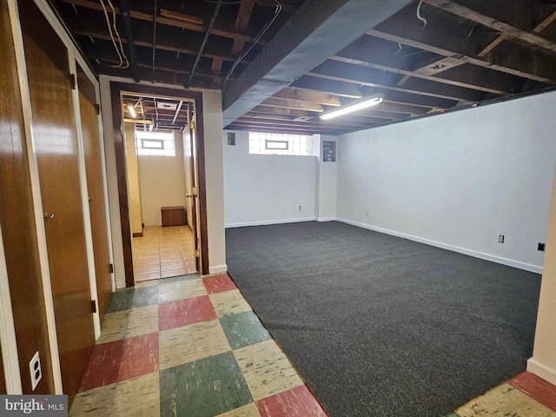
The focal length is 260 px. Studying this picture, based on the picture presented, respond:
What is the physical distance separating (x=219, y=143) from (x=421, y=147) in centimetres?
377

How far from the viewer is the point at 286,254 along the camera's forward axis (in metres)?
4.28

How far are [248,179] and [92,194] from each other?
439 centimetres

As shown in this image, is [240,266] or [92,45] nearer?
[92,45]

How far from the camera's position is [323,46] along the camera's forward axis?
165 cm

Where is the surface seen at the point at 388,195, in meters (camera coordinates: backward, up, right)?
(-5.58, 0.29, 2.38)

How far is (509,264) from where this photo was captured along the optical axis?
3699 millimetres

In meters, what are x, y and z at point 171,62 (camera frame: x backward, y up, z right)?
(-2.57, 1.44, -1.05)

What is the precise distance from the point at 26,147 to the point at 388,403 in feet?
7.41

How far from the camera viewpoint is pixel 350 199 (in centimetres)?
672

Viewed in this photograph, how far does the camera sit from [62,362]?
1379 millimetres

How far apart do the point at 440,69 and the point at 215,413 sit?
3.45m

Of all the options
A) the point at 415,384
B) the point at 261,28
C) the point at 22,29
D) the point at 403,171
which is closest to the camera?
the point at 22,29

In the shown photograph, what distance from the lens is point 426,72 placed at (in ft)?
8.91

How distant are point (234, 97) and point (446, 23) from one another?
6.61 feet

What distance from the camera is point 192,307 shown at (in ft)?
8.42

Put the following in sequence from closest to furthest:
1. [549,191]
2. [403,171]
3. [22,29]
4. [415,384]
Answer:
[22,29] < [415,384] < [549,191] < [403,171]

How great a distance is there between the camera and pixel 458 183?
4.26 m

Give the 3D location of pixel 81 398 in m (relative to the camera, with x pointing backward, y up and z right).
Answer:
(-1.54, -1.12, -1.16)

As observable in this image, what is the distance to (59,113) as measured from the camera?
1.55 meters

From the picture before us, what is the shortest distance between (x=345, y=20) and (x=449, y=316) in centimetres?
258

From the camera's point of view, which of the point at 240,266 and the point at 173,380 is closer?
the point at 173,380

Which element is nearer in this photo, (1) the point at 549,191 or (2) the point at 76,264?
(2) the point at 76,264
